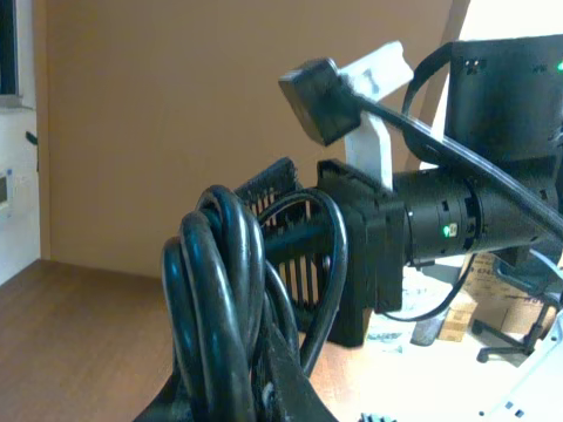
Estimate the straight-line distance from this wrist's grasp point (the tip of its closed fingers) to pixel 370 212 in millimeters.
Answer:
99

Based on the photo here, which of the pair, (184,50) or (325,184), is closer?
(325,184)

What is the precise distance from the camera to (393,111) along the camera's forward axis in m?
0.194

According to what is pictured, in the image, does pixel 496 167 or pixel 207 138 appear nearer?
pixel 496 167

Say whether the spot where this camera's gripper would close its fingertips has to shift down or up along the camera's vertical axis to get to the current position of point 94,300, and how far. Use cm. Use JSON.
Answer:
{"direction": "down", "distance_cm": 16.3}

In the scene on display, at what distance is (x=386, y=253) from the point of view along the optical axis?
181 millimetres

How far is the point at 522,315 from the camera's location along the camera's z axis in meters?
2.559

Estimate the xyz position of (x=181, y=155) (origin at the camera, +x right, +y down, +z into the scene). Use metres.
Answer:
(-0.232, -0.128, 0.861)

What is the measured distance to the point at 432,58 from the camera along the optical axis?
0.760 ft

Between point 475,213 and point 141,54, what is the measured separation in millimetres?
783

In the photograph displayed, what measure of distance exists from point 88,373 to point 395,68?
654 mm

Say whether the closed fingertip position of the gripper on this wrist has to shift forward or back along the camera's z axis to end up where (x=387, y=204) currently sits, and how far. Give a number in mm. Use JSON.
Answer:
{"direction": "forward", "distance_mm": 89}

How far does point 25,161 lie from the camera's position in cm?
80.2

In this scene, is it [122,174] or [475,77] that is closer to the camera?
[475,77]

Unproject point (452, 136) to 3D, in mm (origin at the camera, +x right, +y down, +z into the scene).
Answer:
(98, -43, 228)

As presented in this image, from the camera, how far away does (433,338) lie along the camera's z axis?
2.378m

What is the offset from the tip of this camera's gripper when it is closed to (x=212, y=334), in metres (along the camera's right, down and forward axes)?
(-0.003, -0.012, -0.029)

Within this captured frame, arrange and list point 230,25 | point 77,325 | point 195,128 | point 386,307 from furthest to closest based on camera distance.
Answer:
1. point 195,128
2. point 230,25
3. point 77,325
4. point 386,307

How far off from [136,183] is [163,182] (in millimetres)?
67

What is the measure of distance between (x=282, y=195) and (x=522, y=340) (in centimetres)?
286.8

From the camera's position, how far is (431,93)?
2.593 feet

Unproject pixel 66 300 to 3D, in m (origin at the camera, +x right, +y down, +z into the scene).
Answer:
(-0.463, 0.193, 0.779)

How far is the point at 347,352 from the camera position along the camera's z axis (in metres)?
0.800

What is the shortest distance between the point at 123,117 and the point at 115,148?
7.5 centimetres

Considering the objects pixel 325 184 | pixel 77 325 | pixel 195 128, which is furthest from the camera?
pixel 195 128

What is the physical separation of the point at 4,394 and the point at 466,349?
8.132 feet

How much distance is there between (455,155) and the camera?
21.3 cm
